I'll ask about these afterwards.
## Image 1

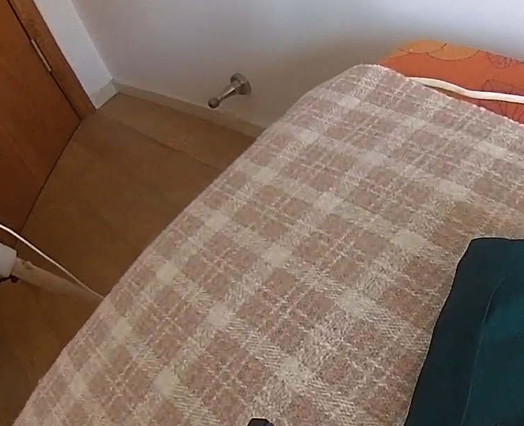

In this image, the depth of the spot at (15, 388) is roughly 71.9 centimetres.
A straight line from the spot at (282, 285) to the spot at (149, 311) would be 7.2 centimetres long.
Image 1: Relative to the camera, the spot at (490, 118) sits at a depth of 21.9 centimetres.
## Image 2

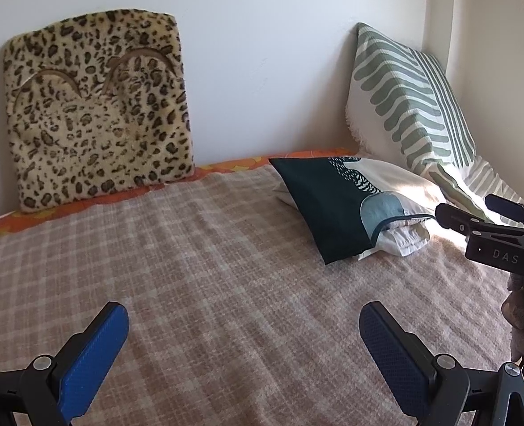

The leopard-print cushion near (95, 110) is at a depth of 40.8 centimetres.
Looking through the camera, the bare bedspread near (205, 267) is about 32.6 centimetres away.
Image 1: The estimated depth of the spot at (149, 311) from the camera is 21.1 centimetres.
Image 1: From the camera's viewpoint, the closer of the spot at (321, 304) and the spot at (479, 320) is the spot at (479, 320).
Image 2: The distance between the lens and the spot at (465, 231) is 17.6 centimetres.
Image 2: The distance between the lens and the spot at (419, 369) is 6.2 centimetres.
